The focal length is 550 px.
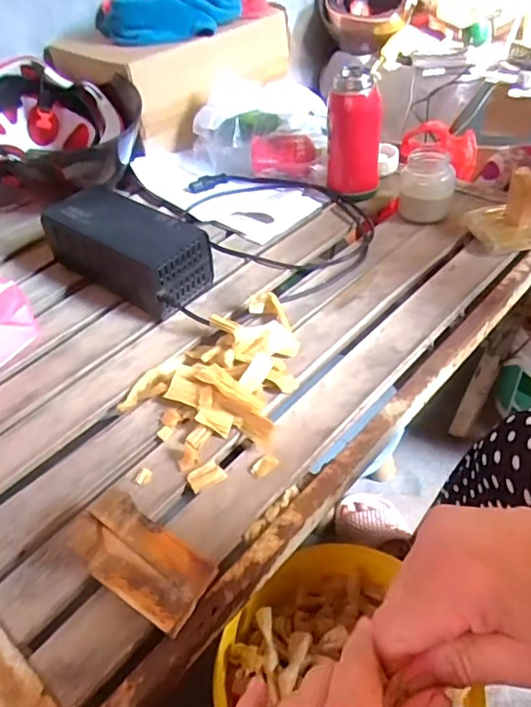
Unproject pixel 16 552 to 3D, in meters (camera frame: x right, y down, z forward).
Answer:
(-0.226, 0.181, 0.498)

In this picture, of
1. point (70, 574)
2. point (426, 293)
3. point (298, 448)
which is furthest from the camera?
point (426, 293)

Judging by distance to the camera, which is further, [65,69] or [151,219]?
[65,69]

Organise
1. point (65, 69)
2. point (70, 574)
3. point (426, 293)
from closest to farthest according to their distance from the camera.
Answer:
point (70, 574) → point (426, 293) → point (65, 69)

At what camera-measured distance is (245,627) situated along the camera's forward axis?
0.621 meters

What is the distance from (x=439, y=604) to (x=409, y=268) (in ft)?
1.922

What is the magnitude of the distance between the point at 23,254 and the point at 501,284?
66.9 cm

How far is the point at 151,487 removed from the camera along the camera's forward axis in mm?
528

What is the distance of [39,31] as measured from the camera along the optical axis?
1.023 m

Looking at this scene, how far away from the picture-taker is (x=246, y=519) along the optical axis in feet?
1.654

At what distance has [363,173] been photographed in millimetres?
899

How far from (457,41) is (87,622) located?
142.9cm

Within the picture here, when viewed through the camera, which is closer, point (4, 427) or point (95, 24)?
point (4, 427)

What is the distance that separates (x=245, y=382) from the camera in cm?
60.6

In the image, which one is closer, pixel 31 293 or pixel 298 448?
pixel 298 448

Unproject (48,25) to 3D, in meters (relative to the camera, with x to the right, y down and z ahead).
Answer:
(-0.401, -0.607, 1.014)

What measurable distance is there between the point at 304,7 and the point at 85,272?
88.4 centimetres

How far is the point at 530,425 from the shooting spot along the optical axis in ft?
1.492

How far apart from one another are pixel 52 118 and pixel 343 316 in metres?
0.629

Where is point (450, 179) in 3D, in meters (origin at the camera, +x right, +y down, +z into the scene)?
(0.257, -0.242, 0.764)

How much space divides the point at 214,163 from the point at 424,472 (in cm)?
64.9

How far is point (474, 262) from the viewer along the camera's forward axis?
29.07 inches

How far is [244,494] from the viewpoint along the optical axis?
520mm
